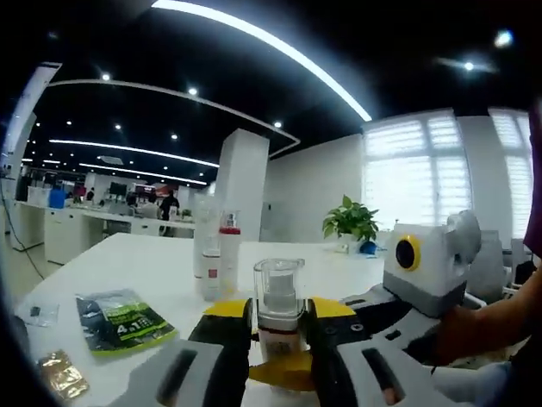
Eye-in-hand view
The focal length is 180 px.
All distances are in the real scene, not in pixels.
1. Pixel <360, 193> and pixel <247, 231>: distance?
1.79 m
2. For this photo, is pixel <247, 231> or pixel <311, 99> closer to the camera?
Pixel <311, 99>
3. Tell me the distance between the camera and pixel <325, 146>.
3.00 m
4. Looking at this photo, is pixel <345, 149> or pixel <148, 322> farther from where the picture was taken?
Pixel <345, 149>
